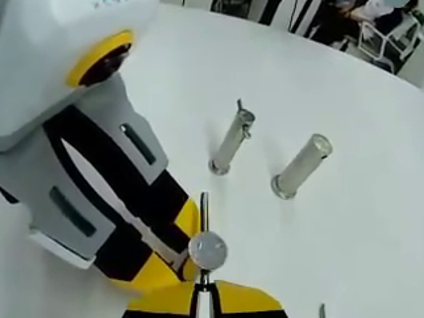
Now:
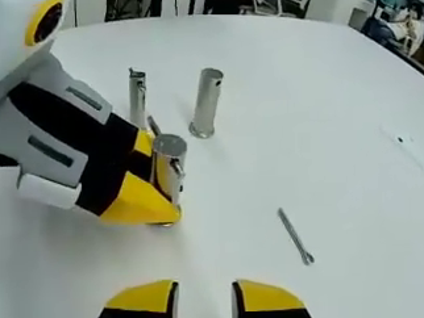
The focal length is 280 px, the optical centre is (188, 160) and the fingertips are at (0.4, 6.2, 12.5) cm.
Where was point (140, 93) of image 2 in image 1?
[240, 135]
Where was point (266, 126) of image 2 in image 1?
[344, 206]
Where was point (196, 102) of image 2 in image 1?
[292, 160]
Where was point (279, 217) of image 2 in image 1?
[318, 311]
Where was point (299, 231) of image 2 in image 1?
out of view
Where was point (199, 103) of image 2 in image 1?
[295, 162]
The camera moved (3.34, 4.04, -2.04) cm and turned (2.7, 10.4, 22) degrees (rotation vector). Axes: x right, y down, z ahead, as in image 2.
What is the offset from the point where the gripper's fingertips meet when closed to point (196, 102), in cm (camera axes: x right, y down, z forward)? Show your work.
Match in image 1: (292, 160)
Lens distortion: small
With the camera's turn undone = (292, 160) rotated by (-2.7, -10.4, -22) degrees = (234, 145)
Shift in y = 145 - 102 = 43 px
Pixels from centre = 145 - 160 = -15 px
Depth = (focal length * move down - pixels from centre * move ahead) / shift = (280 * 4.04 - (-15) * (-2.04)) / 43 = (1131.2 - 30.6) / 43 = 1100.6 / 43 = 25.6 cm
Right of the camera = (x - centre x) * depth / focal length = (196 - 188) * 25.6 / 280 = 0.7 cm
Down from the camera = (y - centre y) * depth / focal length = (102 - 160) * 25.6 / 280 = -5.3 cm
From the fingertips = (right, down, depth) - fingertips = (0.7, -5.3, 25.6) - (0.4, 6.2, 12.5) = (0.3, -11.5, 13.1) cm
Between the fingers? no
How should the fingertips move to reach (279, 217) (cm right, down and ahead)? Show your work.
Match in image 1: (318, 311)
Lens distortion: too large to triangulate
Depth by eye ≈ 20.9 cm
Right of the camera ≈ 7.2 cm
Down from the camera ≈ 4.5 cm
From the fingertips = (right, down, depth) - fingertips = (7.2, 4.5, 20.9) - (0.4, 6.2, 12.5) = (6.8, -1.7, 8.4) cm
Between the fingers? no
